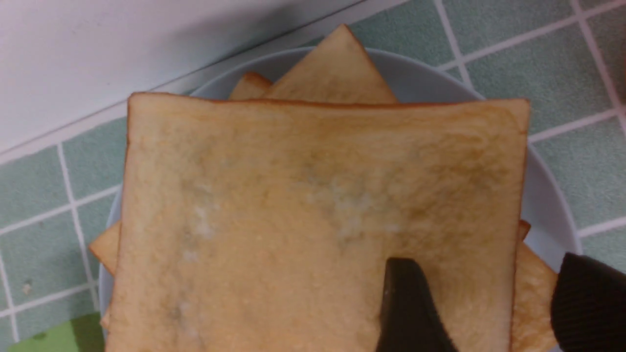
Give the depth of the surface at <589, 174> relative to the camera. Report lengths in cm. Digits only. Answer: 16.8
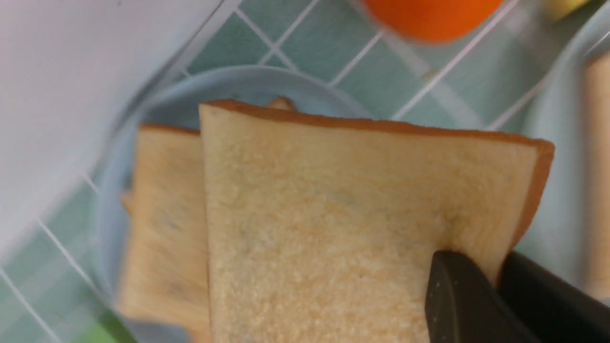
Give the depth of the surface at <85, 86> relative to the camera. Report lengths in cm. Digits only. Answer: 23.0
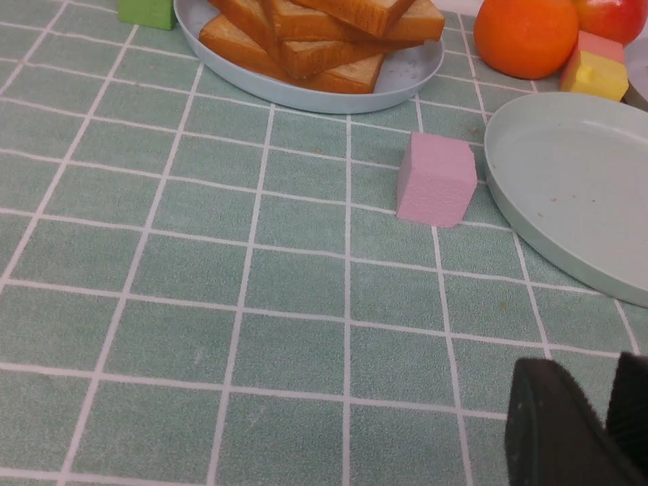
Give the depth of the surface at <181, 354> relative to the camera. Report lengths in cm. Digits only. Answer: 24.6
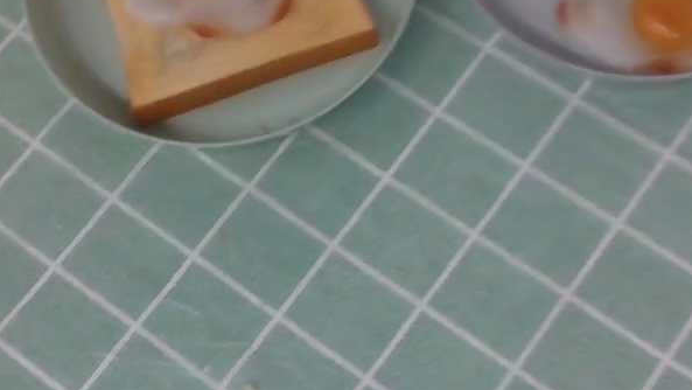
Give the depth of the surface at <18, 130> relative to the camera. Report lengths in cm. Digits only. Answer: 50.8
